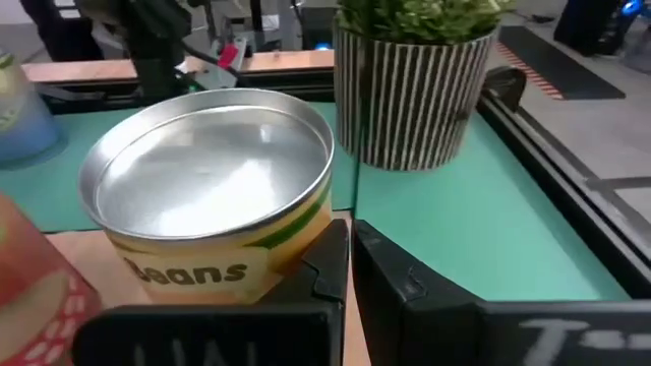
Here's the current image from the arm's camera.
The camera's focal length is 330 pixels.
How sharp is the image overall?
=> Slightly soft and blurry.
Range to the surface at x=521, y=59? Reply in plain English.
=> The z-distance from the camera to the surface at x=521, y=59 is 90.7 inches.
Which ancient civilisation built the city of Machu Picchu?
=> Machu Picchu was built by the Inca civilisation.
Between the surface at x=165, y=48 and the surface at x=455, y=126, which is at greater depth? Reply in plain English.
=> Seen from the camera, of the surface at x=165, y=48 and the surface at x=455, y=126 the further one is the surface at x=165, y=48.
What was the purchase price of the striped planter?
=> The price of the planter cannot be determined from the photo.
Verify: the surface at x=580, y=115 has smaller depth from the camera than the potted plant seen at x=417, y=75. (Y/N)
=> N
Estimate the distance that separates the surface at x=165, y=48 and the potted plant seen at x=417, y=75. Reply in plain English.
=> distance from the surface at x=165, y=48 to the potted plant seen at x=417, y=75 is roughly 10.4 inches
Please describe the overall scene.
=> A can labelled as beans stands near dark gripper fingers, with a striped planter holding green foliage behind it. Other colourful items are partly visible at the left edge, and the work surface includes green areas. Dark equipment and a grey floor appear in the background.
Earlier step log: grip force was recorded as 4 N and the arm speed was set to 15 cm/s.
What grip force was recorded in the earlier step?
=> The recorded grip force was 4 N.
